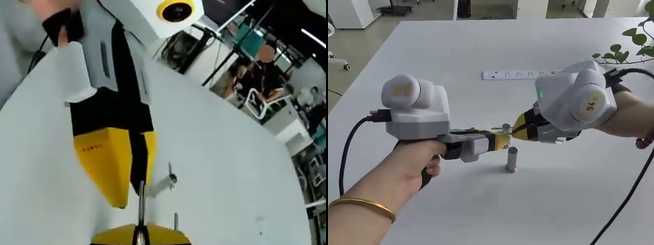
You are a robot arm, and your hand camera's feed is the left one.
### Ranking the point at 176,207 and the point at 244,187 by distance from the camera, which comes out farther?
point at 244,187

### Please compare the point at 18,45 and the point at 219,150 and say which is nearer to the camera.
point at 18,45

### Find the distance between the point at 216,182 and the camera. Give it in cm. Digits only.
35.8

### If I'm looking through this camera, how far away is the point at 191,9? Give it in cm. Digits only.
11.4

